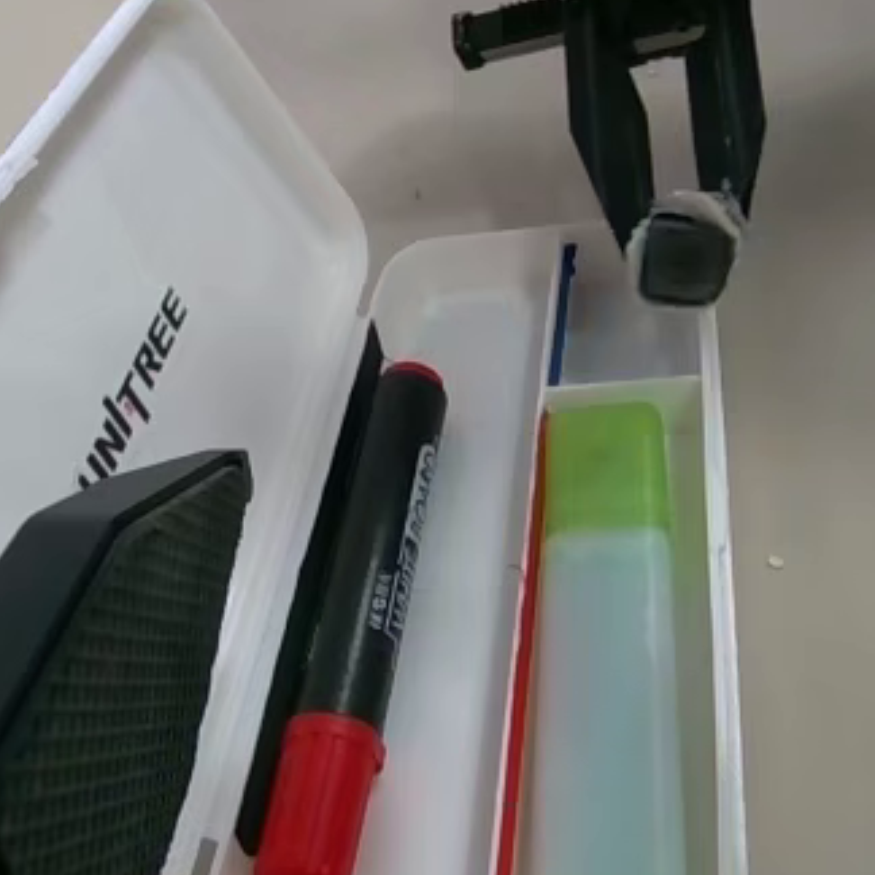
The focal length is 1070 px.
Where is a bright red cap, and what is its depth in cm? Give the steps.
Location: (333, 752)
Edge pixels: (268, 807), (360, 829)
Size in the image = √((360 - 268)² + (829 - 807)²) = 95 px
True size ≈ 1.7 cm
Depth = focal length × true size / size in the image = 1070 × 1.7 / 95 = 19.1 cm
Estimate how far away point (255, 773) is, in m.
0.198
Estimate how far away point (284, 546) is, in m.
0.228
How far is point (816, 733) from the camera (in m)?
0.192
